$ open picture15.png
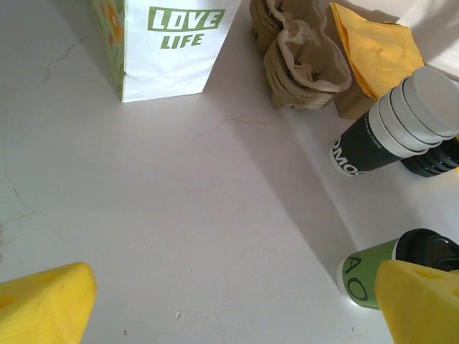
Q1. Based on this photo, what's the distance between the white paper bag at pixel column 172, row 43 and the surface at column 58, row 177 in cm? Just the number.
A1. 18

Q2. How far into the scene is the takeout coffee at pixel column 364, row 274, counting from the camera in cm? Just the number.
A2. 30

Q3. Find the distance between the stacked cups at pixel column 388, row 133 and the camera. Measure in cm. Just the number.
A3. 33

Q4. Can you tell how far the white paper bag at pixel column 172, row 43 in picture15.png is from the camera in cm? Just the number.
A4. 28

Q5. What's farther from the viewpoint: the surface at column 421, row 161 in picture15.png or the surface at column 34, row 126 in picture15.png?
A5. surface at column 421, row 161 in picture15.png

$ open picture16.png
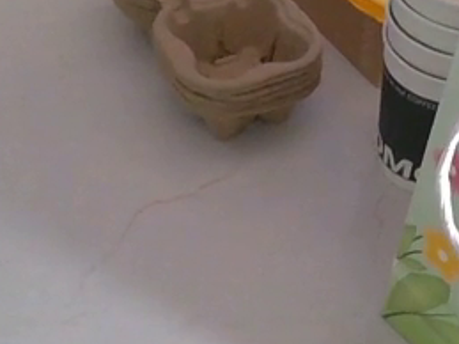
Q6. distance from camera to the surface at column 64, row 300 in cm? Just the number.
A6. 42

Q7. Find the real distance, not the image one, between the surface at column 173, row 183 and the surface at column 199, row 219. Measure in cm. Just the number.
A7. 4

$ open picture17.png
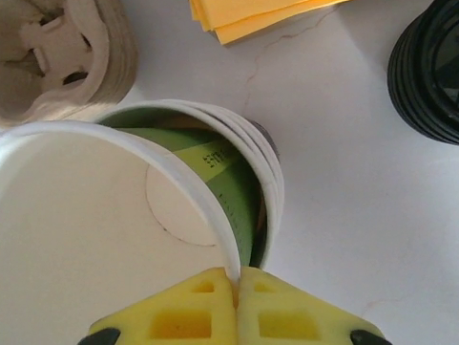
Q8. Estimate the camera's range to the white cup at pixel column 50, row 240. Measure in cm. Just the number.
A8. 13

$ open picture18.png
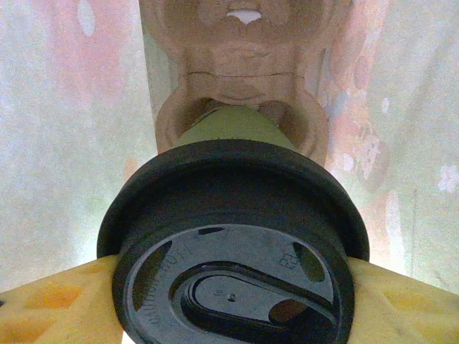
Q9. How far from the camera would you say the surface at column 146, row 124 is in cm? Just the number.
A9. 22

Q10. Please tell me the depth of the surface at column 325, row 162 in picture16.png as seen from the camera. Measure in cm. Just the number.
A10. 49

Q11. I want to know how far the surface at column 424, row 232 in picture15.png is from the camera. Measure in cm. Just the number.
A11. 28

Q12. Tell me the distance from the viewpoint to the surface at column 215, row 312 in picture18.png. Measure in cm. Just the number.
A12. 10

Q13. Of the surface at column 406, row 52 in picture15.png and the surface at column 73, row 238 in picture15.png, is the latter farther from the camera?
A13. No.

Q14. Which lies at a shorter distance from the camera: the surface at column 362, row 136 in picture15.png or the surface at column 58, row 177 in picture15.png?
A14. surface at column 58, row 177 in picture15.png

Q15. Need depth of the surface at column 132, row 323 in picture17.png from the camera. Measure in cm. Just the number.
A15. 7

